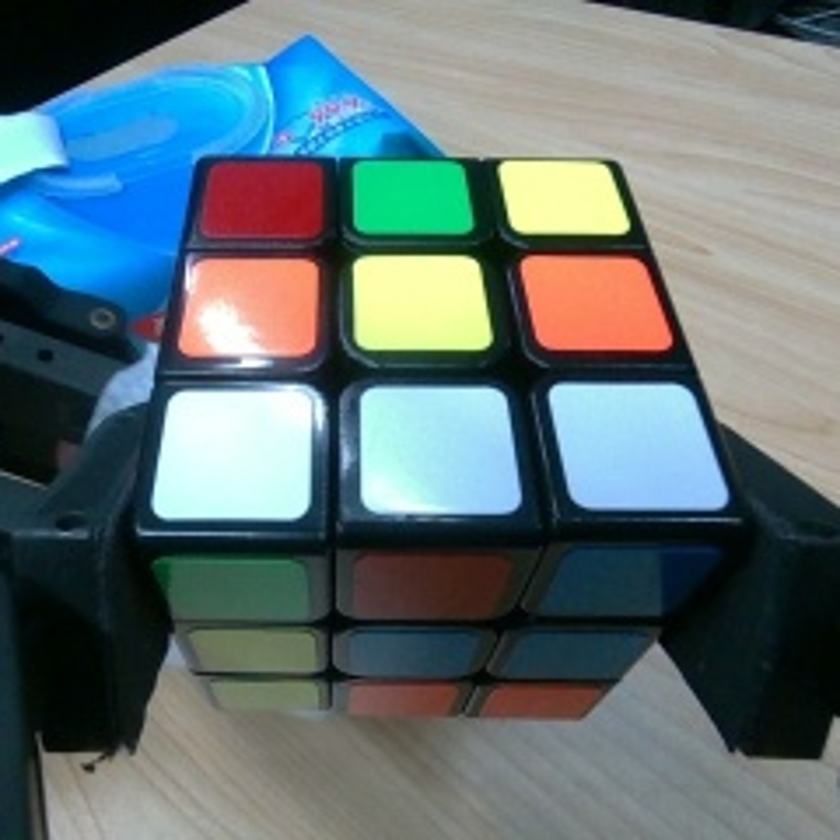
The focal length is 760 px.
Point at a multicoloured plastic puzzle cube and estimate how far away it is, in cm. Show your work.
Pixel: (439, 498)
Endpoints: (152, 437), (715, 437)
Apparent size = 715 − 152 = 563 px
Physical size ≈ 5.5 cm
Depth = focal length × physical size / apparent size = 760 × 5.5 / 563 = 7.4 cm
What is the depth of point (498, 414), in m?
0.07
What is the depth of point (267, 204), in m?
0.09
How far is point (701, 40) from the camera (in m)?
0.42
